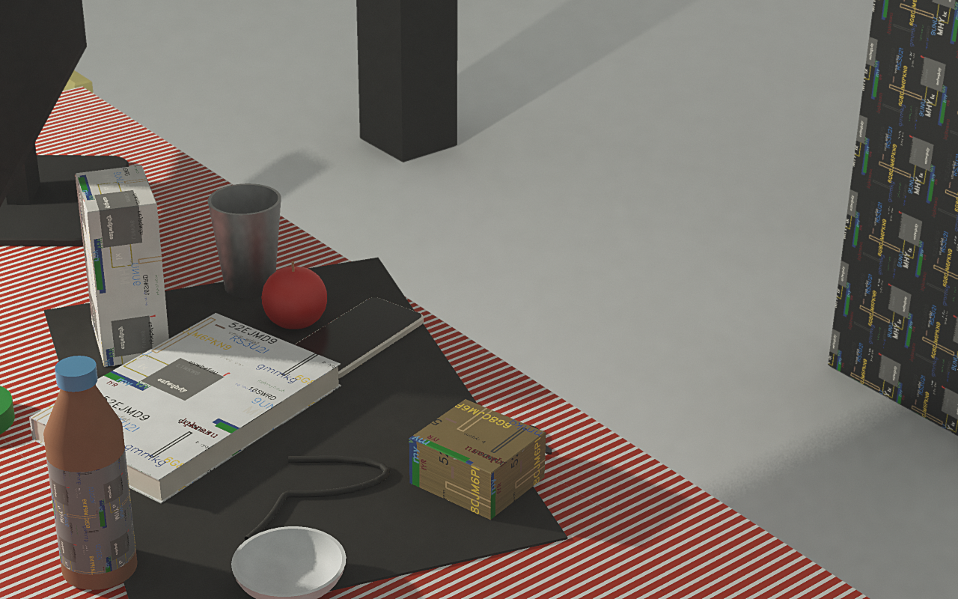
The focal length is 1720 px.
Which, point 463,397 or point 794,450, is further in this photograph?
point 794,450

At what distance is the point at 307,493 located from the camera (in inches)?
56.89

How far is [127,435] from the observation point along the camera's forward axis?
1484mm

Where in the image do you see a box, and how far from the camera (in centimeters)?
(477, 458), 141.8 centimeters

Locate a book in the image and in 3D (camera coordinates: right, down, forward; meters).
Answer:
(205, 400), at (-0.244, 0.090, 1.535)

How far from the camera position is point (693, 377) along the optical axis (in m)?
3.34

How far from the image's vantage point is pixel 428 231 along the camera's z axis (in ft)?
12.73

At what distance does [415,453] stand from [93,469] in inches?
11.19

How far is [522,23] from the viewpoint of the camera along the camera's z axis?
5.08 metres

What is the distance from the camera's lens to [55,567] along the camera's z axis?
1366 millimetres

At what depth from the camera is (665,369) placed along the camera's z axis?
11.049ft

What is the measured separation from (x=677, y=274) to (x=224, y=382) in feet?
7.40

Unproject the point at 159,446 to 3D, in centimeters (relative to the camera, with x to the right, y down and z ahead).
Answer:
(-27.3, 12.6, 147.0)

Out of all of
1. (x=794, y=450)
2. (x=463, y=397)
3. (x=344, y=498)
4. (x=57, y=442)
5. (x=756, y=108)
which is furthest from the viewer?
(x=756, y=108)

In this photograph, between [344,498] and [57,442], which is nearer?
[57,442]

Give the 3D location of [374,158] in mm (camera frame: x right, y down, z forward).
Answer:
(-257, -347, 4229)

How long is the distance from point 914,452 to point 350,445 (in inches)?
72.70

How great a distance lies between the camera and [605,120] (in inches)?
175.29

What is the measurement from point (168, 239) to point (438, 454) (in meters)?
0.57
